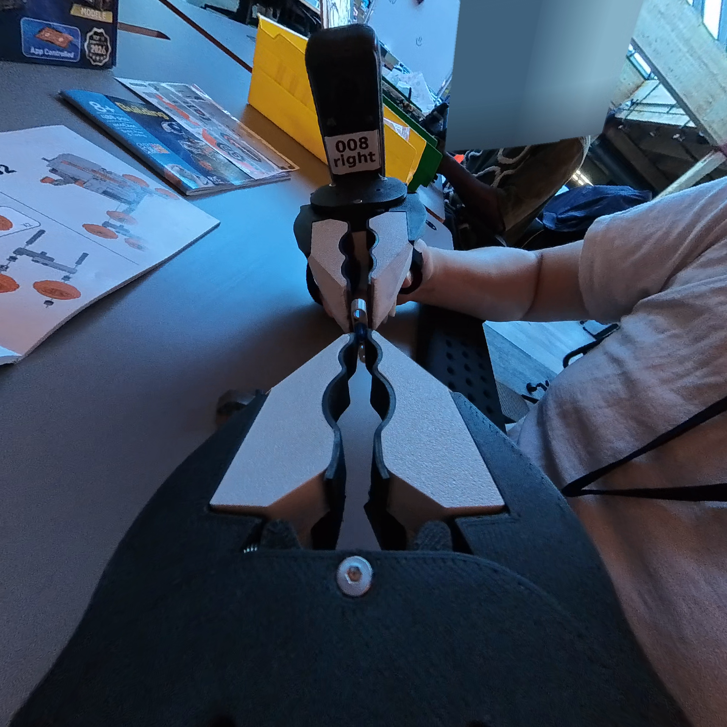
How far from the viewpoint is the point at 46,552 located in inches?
4.22

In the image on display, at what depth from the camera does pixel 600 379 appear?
0.29 m

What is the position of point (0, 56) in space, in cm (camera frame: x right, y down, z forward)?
(-28.3, -23.9, 23.8)

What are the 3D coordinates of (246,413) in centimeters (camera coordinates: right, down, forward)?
(-3.4, 1.4, 8.9)

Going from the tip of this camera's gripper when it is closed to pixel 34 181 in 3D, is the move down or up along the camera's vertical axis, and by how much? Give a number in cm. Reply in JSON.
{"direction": "up", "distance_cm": 9.9}

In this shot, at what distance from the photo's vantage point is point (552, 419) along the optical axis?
30.7 centimetres

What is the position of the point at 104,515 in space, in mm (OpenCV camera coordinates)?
(-102, 60, 121)

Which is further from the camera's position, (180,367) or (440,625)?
(180,367)

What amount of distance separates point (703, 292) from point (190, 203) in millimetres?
433

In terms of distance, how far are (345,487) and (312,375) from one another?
108mm

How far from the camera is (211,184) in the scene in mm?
290

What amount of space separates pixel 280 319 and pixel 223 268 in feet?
0.20

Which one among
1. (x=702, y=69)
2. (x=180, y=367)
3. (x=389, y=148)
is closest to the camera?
(x=180, y=367)

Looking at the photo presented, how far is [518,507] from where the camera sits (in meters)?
0.06

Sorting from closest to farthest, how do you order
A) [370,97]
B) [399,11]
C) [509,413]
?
[370,97] → [509,413] → [399,11]

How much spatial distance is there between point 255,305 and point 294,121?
42.9 centimetres

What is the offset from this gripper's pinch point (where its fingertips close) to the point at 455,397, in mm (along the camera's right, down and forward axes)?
(29, 25, -59)

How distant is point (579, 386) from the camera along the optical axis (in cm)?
30.1

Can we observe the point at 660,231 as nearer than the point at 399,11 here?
Yes

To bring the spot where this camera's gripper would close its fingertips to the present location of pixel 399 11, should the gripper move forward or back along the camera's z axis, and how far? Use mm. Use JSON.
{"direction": "forward", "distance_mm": 2642}

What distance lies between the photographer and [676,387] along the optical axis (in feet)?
0.76

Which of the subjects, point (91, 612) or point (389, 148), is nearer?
point (91, 612)

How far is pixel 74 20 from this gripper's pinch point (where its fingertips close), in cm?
39.6

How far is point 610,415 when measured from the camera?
26.1 centimetres

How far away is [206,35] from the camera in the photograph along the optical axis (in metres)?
0.64

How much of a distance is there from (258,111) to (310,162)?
0.403 feet

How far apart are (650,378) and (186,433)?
340mm
